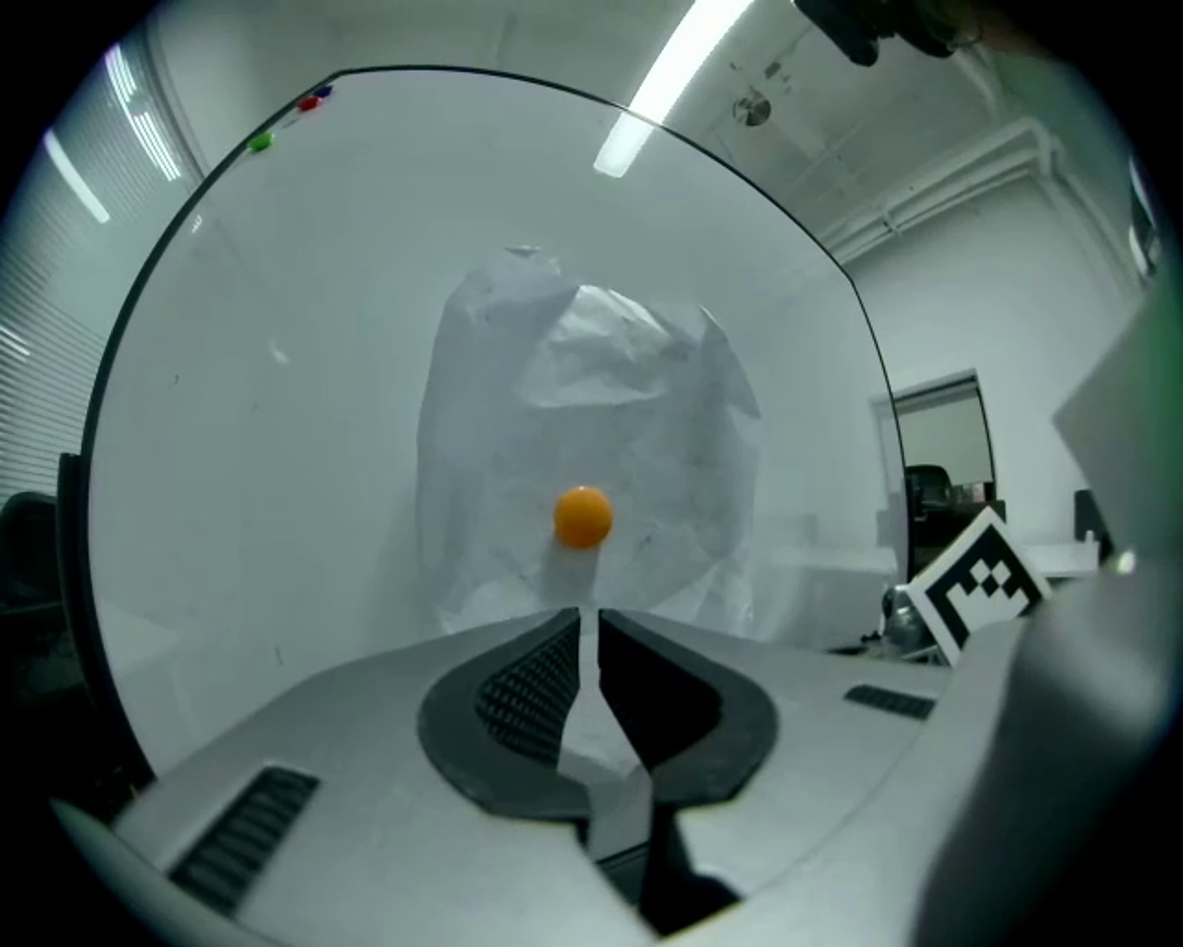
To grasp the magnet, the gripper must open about 2.9 centimetres.
